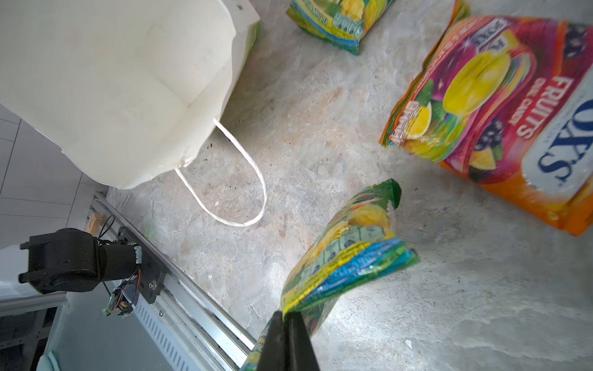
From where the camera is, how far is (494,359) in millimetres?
171

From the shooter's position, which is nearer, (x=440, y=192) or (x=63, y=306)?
(x=440, y=192)

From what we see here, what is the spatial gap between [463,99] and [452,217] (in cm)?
9.5

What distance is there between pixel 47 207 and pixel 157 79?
47.9 cm

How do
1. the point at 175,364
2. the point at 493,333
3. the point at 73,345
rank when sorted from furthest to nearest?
the point at 73,345 > the point at 175,364 > the point at 493,333

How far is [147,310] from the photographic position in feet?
1.245

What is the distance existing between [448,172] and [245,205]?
0.252m

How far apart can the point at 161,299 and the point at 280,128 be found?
35.6 cm

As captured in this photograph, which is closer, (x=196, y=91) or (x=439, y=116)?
(x=439, y=116)

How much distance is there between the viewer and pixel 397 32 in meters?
0.263

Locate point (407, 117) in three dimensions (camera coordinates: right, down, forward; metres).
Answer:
(0.103, -0.058, 0.209)

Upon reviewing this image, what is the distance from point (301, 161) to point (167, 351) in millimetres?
374

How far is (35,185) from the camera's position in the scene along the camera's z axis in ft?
1.598

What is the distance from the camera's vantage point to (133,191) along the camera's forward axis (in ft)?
1.604

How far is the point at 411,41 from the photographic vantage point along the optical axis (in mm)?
253

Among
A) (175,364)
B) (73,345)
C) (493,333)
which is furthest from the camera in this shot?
(73,345)

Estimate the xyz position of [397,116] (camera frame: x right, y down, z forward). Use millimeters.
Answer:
(97, -61, 218)

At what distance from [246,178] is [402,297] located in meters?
0.246

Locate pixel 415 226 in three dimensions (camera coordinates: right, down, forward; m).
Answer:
(0.117, 0.039, 0.215)

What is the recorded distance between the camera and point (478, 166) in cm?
18.1

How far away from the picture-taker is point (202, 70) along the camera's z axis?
39.1cm

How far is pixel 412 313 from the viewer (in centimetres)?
20.1

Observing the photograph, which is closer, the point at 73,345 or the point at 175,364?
the point at 175,364
